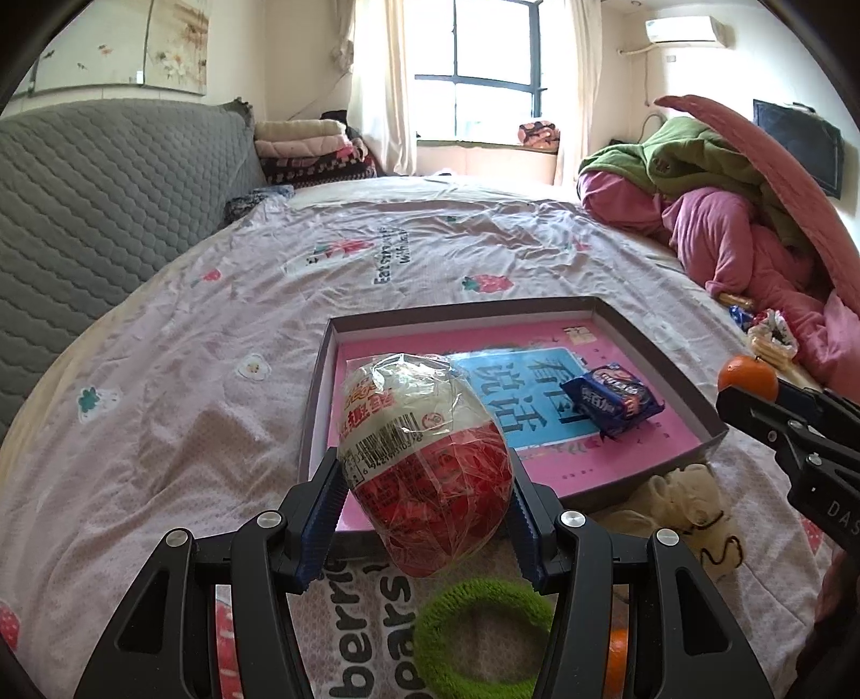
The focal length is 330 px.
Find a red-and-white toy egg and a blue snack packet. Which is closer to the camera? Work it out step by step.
Red-and-white toy egg: pixel (425, 457), depth ≈ 8.6 cm
Blue snack packet: pixel (613, 398), depth ≈ 21.1 cm
Depths: 8.6 < 21.1
Answer: red-and-white toy egg
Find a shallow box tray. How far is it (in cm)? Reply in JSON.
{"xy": [592, 309], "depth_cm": 34.9}
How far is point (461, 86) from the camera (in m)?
2.419
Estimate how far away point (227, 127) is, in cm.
97.8
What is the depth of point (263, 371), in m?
0.285
